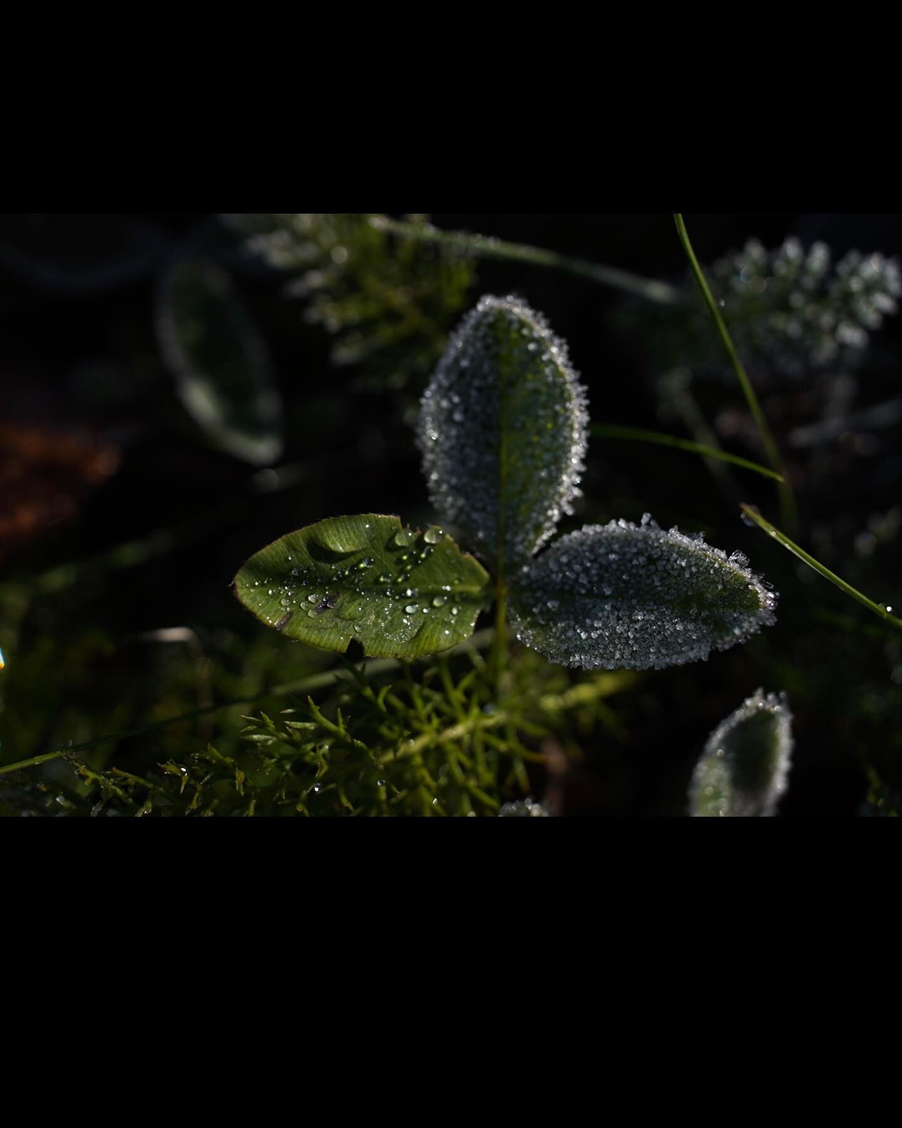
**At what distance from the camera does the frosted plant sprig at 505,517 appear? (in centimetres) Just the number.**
12.2

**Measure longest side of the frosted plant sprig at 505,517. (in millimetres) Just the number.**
50

